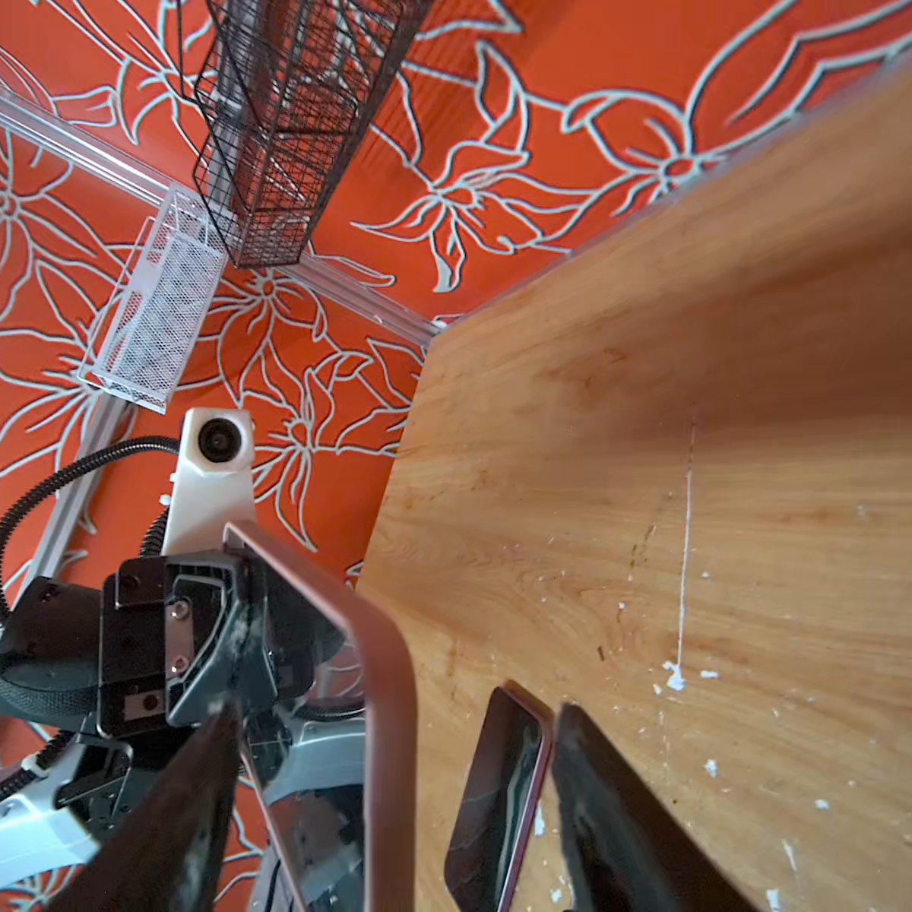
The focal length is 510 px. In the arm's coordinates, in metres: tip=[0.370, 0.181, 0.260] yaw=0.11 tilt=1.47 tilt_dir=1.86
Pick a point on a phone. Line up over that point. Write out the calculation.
Phone: pixel (512, 752)
Spot straight below the gripper: (391, 733)
Error right in the picture ~ -0.230 m, ignoring height (the point only appears right of the landing spot because of the viewpoint)
Error up in the picture ~ 0.122 m, ignoring height (the point only appears below the landing spot because of the viewpoint)
Picture right, in the arm's axes = (cos(yaw), sin(yaw)) = (cos(0.11), sin(0.11)) = (0.994, 0.110)
Picture up, in the arm's axes = (-sin(yaw), cos(yaw)) = (-0.110, 0.994)
Move = error right * picture right + error up * picture up = -0.230 * (0.994, 0.110) + 0.122 * (-0.110, 0.994) = (-0.242, 0.096) m
Target = tip + move = (0.370, 0.181) + (-0.242, 0.096) = (0.128, 0.277) m
Distance to move = sqrt((-0.242)**2 + 0.096**2) = 0.260 m
Lined up before the move (within 0.02 m)? 0.260 >= 0.02, so no
